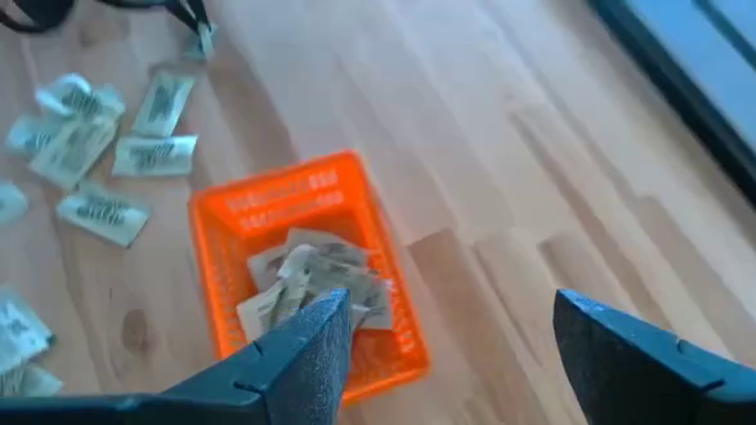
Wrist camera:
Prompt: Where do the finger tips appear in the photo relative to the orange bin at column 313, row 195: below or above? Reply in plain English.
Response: The finger tips appear below the orange bin at column 313, row 195 in the photo.

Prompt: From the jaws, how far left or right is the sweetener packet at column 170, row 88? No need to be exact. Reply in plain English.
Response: It comes to 9 inches left.

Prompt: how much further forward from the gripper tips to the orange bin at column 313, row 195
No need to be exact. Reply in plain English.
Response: 8 inches.

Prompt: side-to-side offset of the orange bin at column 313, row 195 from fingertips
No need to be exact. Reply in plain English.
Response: Maybe 3 inches left.

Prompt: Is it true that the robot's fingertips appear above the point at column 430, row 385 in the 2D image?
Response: Yes.

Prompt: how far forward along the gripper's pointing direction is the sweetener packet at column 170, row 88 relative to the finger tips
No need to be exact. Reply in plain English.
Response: 11 inches forward.

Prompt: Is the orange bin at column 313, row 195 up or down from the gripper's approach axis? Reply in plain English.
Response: The gripper should go down.

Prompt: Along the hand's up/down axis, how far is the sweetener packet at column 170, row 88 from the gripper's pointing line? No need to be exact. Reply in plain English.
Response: Shift 2 inches up to line up.

